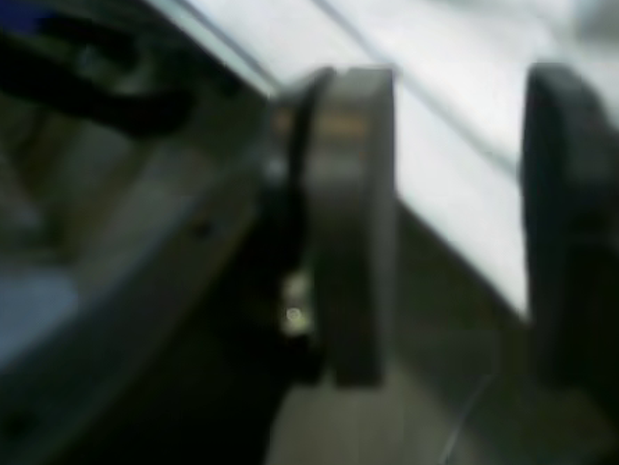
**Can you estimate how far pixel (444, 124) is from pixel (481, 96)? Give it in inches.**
0.7 inches

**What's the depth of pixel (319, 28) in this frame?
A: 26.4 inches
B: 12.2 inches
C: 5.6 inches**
B

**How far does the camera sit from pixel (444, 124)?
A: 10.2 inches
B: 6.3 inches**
A

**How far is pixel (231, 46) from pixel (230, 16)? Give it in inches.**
0.6 inches

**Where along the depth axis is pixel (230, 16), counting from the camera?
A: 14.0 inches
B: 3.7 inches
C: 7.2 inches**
A

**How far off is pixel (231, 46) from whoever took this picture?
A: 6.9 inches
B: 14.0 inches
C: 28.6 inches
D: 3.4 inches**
B

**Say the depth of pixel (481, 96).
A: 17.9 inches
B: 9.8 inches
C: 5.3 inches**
B

